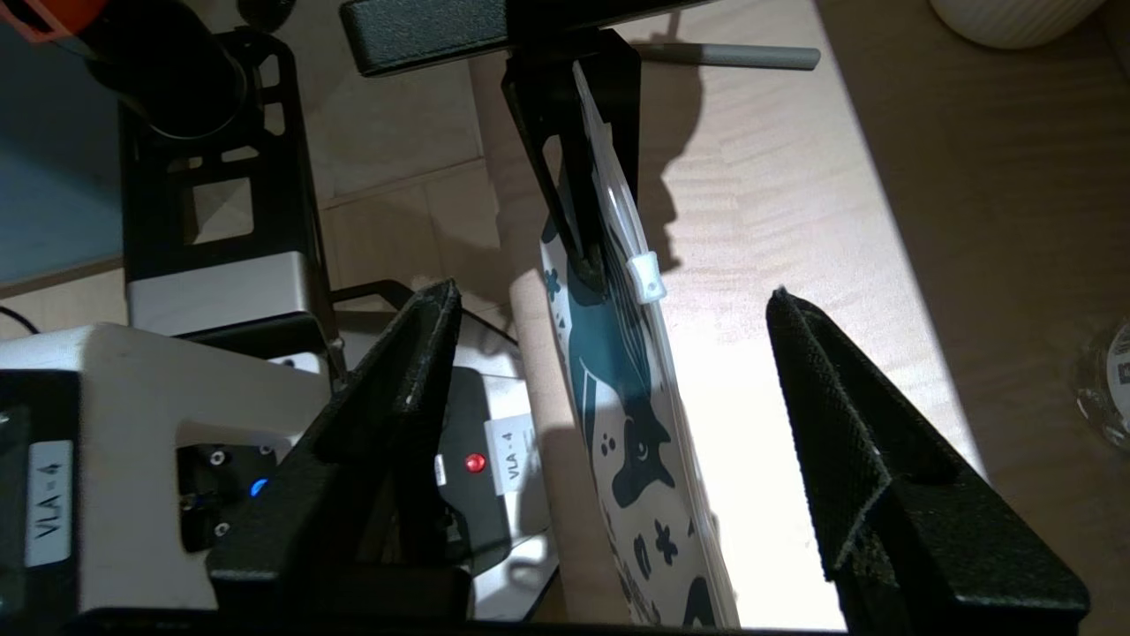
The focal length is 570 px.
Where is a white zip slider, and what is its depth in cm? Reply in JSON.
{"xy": [644, 277], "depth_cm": 14.3}
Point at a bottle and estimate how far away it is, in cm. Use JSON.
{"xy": [1103, 379], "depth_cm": 25.9}
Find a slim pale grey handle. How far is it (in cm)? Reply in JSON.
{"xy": [733, 56], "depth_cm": 32.9}
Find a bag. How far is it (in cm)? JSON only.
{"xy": [636, 416], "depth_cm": 17.0}
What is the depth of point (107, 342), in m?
0.226
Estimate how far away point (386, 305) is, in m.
0.893
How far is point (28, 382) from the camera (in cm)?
19.7
